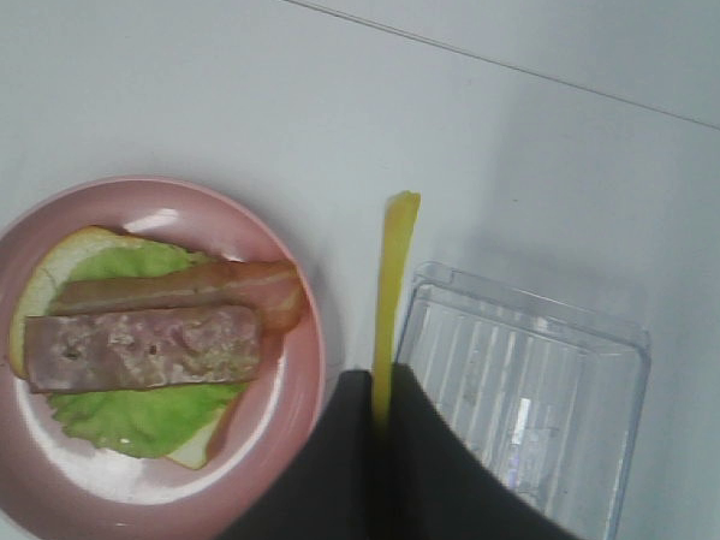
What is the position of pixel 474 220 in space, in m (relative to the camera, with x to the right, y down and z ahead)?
(0.072, -0.031, 0.377)

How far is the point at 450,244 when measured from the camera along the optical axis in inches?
14.76

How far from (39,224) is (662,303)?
1.230 feet

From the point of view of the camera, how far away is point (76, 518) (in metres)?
0.337

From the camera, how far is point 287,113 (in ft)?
1.242

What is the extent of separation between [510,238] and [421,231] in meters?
0.056

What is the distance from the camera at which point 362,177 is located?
0.377 metres

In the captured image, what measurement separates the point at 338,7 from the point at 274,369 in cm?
23.3

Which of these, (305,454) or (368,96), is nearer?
(305,454)

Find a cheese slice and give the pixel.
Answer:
(390, 289)

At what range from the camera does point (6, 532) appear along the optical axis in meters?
0.349

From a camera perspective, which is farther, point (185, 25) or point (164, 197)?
point (185, 25)

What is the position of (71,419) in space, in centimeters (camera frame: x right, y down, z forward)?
(-15.3, 7.9, 32.6)

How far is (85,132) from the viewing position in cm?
37.3

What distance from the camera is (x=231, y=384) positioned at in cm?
33.1

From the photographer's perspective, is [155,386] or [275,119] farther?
[275,119]

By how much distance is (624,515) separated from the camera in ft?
1.193
